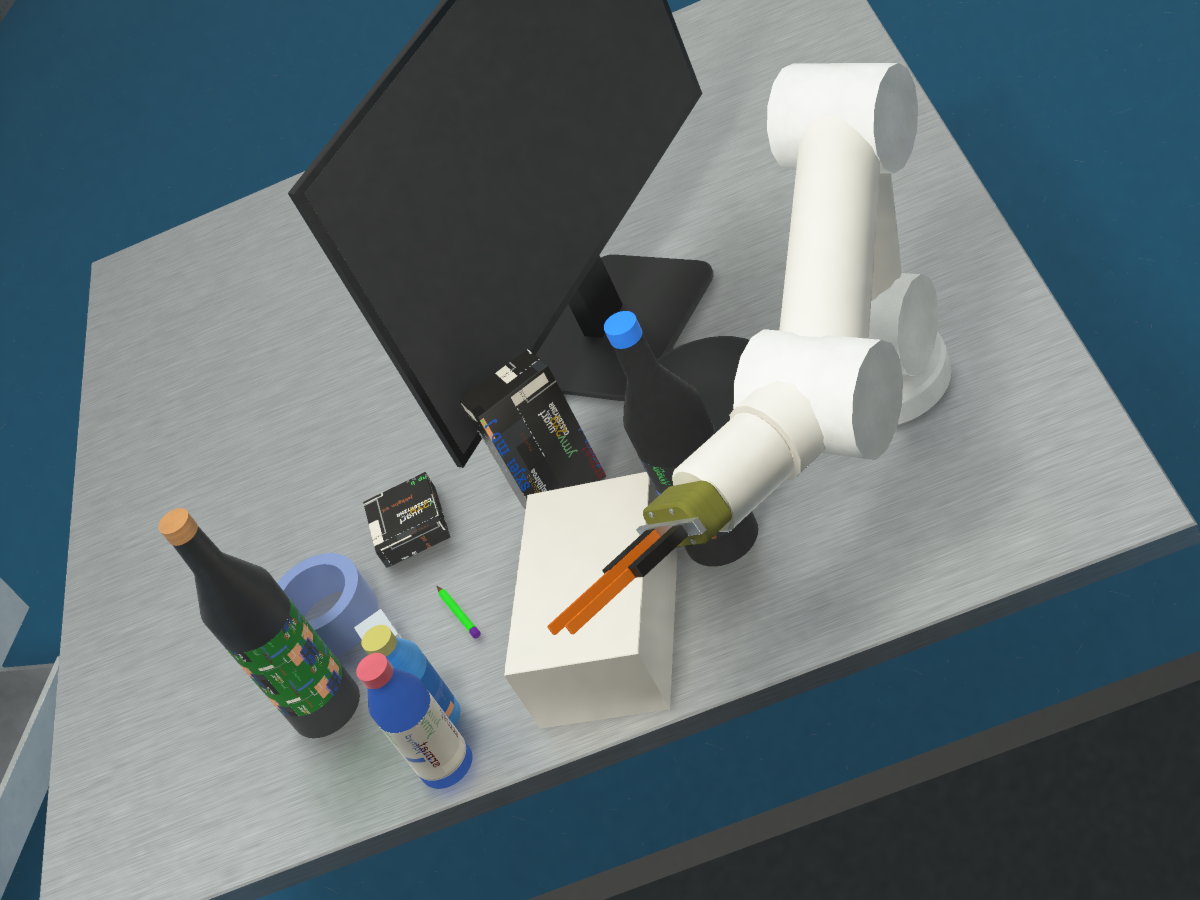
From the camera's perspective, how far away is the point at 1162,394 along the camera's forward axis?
2.56m

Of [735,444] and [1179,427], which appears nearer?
[735,444]

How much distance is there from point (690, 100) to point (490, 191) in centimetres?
40.3

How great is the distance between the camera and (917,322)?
1.64 metres

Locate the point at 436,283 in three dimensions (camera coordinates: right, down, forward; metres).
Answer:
(-0.161, -0.164, 1.651)

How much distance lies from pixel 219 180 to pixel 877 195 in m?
2.80

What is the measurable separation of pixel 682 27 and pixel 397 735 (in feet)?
3.97

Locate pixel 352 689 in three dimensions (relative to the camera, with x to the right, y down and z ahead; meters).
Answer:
(-0.249, 0.241, 1.686)

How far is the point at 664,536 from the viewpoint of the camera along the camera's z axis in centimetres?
129.7

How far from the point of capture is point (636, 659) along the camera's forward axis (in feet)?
4.91

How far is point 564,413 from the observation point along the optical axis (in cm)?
171.2

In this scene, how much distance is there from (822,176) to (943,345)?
0.953 feet

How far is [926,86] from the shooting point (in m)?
3.29

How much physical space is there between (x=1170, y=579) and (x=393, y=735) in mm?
1277

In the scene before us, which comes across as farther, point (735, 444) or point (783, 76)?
point (783, 76)

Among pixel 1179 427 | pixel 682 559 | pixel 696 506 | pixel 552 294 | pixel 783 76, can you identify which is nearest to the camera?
pixel 696 506

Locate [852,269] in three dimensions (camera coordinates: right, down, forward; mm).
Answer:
(216, -154, 1431)

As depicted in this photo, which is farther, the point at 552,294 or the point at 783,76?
the point at 552,294

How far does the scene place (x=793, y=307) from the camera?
1421mm

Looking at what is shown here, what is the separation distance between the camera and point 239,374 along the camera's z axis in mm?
2150

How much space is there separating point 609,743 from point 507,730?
111 millimetres

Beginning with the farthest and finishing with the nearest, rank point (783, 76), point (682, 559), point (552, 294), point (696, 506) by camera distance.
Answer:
point (552, 294) > point (682, 559) > point (783, 76) > point (696, 506)

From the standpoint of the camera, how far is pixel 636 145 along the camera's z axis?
191.9 centimetres
